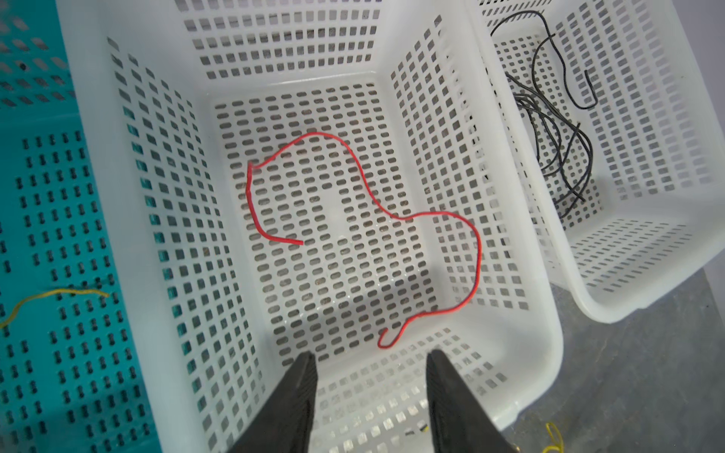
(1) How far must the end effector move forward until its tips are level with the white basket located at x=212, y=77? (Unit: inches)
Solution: approx. 8 inches
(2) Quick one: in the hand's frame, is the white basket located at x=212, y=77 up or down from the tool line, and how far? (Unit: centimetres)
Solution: 9 centimetres up
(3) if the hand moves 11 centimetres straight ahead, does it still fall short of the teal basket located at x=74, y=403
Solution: no
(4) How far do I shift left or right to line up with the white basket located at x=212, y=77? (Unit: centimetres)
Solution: 14 centimetres to the left
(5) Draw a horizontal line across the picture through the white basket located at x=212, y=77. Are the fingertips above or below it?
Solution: below
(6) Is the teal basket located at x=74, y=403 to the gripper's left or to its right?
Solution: left
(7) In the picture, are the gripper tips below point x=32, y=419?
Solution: no
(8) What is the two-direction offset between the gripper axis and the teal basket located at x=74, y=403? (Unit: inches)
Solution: 9 inches to the left / 5 inches down
